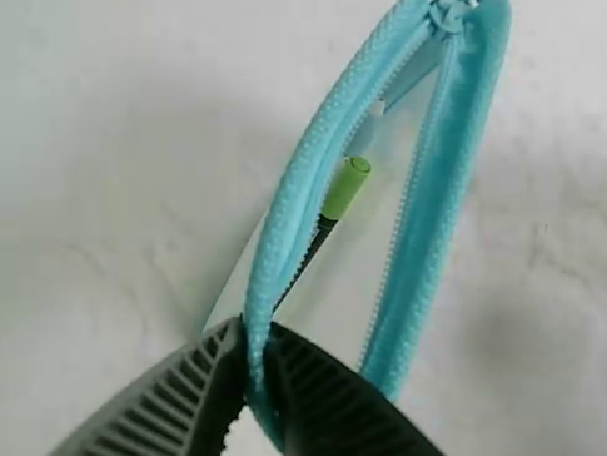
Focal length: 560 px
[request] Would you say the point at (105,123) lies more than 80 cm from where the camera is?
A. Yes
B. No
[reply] B.
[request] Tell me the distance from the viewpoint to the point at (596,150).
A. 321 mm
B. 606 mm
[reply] A.
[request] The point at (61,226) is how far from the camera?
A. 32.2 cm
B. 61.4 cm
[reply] A.
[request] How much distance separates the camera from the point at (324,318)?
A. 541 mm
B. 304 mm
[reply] B.
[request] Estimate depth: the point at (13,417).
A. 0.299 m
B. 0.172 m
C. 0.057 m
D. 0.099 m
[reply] A.
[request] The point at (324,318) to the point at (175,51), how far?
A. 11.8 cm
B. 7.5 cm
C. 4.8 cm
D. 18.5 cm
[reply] D.
